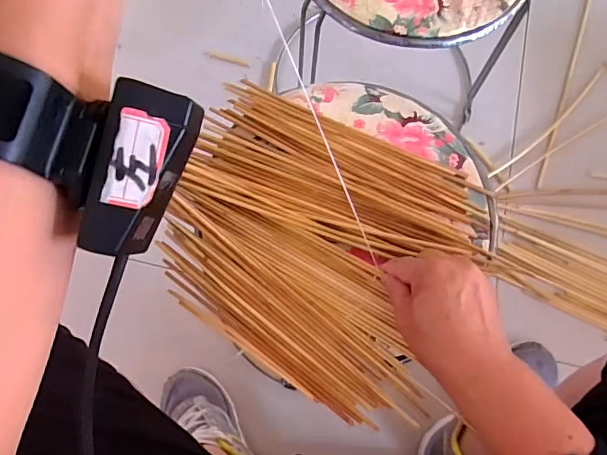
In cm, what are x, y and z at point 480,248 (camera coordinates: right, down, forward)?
(16.6, 2.0, 43.1)

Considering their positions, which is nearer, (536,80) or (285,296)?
(285,296)

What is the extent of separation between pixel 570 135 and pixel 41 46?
84.6 centimetres

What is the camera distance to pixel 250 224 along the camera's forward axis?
0.418 metres

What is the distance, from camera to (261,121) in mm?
459

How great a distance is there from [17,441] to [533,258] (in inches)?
29.26

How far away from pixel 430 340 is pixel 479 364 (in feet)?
0.120

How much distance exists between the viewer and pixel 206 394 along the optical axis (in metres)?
0.659

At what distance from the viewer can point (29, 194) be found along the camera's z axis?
171mm

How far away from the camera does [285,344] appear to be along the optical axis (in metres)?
0.400

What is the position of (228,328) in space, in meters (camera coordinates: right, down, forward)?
(-0.068, 0.092, 0.418)

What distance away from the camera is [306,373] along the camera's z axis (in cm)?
39.5

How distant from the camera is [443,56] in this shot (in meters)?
0.822

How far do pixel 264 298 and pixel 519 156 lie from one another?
1.961 ft

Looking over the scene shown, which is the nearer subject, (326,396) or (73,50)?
(73,50)

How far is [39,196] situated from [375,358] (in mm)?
308

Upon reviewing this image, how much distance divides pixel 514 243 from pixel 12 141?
29.31 inches

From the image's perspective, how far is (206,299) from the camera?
42.4 centimetres

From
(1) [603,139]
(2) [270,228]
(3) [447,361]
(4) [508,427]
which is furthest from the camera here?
(1) [603,139]

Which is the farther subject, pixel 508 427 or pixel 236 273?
pixel 236 273

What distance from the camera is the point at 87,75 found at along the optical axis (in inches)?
7.42

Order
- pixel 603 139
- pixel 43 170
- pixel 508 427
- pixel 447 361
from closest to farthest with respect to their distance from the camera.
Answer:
1. pixel 43 170
2. pixel 508 427
3. pixel 447 361
4. pixel 603 139

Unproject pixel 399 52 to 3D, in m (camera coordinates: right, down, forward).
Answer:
(0.173, -0.318, 0.834)
